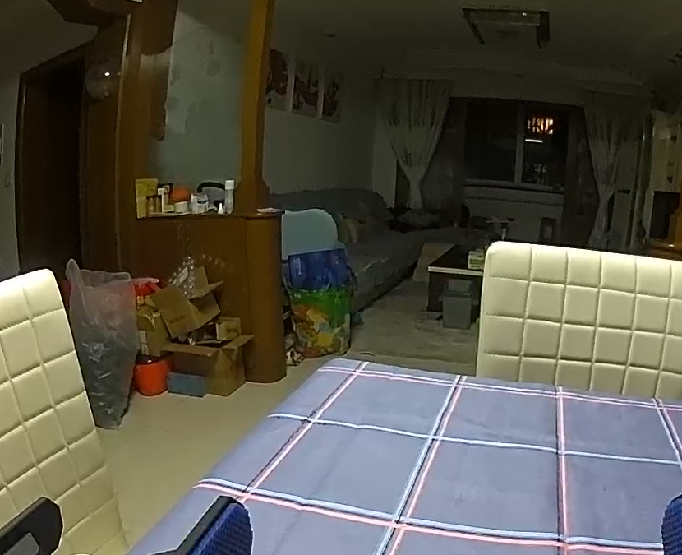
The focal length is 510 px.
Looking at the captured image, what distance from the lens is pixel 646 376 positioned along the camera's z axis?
2.426ft

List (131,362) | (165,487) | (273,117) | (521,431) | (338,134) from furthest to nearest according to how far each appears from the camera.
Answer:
(338,134) → (273,117) → (131,362) → (165,487) → (521,431)

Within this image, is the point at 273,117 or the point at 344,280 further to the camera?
the point at 273,117

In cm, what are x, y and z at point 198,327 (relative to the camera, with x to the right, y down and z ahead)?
(-70.3, 22.1, 241.5)

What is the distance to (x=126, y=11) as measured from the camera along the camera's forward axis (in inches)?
94.30

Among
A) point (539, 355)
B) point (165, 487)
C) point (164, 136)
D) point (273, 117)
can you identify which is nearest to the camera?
point (539, 355)

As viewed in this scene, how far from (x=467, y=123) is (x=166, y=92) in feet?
11.09

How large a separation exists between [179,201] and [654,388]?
2.52 m

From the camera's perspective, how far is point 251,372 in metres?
2.59

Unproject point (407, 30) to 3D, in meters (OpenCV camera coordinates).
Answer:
(0.489, -2.288, 4.251)

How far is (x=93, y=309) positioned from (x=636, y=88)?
5178mm

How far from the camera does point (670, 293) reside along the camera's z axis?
72.3cm

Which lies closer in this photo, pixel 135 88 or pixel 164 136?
pixel 135 88

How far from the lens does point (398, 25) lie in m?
4.13

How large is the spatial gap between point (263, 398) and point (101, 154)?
1651 mm

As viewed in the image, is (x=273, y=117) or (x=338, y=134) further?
(x=338, y=134)

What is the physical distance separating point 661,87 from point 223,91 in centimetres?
420.2

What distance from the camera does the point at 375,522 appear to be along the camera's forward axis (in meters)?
0.42

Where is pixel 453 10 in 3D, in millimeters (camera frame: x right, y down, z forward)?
(769, -2180, 3615)

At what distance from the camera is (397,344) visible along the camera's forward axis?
10.166 ft

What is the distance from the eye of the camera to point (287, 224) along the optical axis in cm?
293.3

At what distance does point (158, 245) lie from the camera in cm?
266.9

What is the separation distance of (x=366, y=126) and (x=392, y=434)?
209.73 inches
